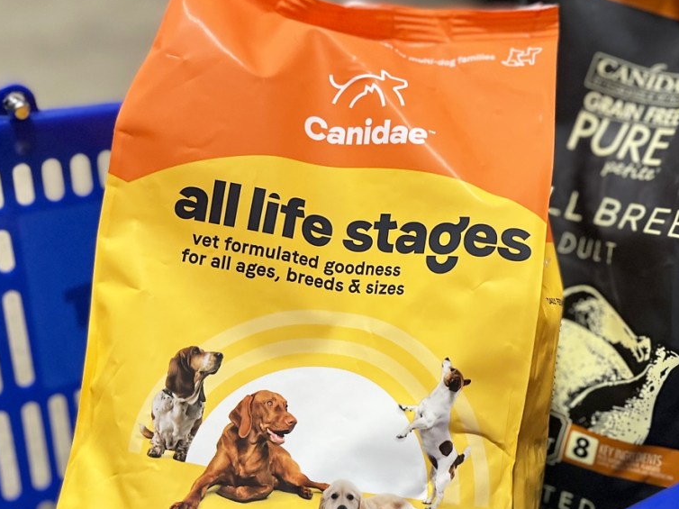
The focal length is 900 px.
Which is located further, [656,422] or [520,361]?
[656,422]

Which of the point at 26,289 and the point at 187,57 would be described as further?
the point at 26,289

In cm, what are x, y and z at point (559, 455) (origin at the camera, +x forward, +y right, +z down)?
(66, 16, 15)

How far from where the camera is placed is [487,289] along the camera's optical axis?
525 mm

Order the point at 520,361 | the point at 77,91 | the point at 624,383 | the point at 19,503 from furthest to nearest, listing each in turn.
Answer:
the point at 77,91 > the point at 19,503 > the point at 624,383 > the point at 520,361

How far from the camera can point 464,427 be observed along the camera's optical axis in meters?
0.52

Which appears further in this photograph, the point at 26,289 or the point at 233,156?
the point at 26,289

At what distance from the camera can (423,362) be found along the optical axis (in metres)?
0.53

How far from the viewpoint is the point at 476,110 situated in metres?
0.56

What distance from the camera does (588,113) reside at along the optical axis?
0.68 metres

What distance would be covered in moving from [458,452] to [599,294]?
0.65 ft

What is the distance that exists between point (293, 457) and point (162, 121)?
0.22m

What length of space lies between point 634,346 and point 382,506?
0.76ft

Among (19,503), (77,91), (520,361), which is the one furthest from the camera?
(77,91)

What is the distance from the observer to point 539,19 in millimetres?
595

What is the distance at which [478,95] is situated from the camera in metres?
0.57

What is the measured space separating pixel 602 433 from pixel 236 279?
0.96ft

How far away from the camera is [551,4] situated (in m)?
0.69

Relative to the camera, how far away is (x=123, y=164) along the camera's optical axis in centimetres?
55

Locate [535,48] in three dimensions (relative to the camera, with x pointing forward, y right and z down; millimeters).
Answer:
(587, 125, -132)

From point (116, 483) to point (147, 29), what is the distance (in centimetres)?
155

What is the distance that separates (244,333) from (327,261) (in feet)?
0.22

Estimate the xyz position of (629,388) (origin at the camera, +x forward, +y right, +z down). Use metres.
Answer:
(0.64, 0.20, 0.09)
